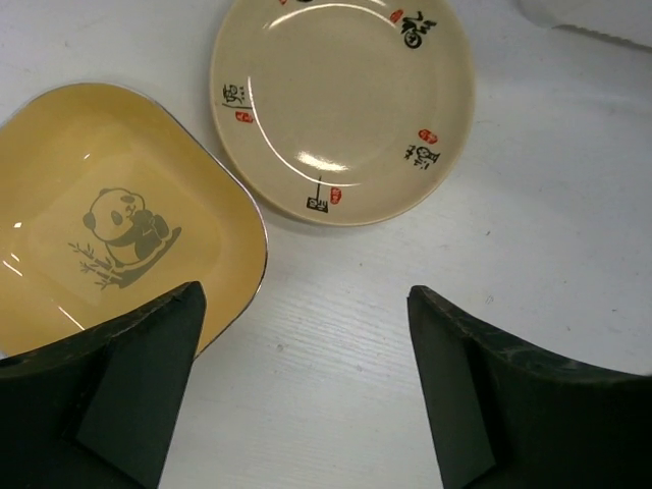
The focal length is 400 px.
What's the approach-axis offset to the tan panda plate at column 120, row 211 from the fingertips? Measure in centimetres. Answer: 7.7 cm
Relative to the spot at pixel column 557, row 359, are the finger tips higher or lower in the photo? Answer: higher
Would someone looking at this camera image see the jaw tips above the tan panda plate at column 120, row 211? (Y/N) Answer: N
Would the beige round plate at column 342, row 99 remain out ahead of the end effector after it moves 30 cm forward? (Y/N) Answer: N
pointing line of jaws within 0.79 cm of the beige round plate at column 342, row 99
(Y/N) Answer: N
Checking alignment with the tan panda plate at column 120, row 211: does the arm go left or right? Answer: left
